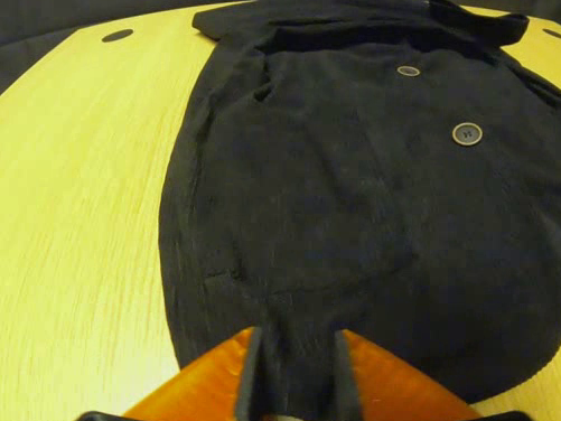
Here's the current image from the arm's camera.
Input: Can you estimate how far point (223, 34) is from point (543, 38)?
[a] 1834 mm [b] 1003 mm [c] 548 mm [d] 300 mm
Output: [c]
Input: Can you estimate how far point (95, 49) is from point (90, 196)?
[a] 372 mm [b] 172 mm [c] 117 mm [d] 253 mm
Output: [a]
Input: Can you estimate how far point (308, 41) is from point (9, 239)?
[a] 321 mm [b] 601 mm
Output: [a]
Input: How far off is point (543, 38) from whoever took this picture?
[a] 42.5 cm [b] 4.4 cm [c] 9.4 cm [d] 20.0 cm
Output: [a]
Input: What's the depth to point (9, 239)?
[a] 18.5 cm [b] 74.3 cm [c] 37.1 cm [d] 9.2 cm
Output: [a]
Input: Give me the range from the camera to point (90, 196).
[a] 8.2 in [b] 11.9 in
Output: [a]
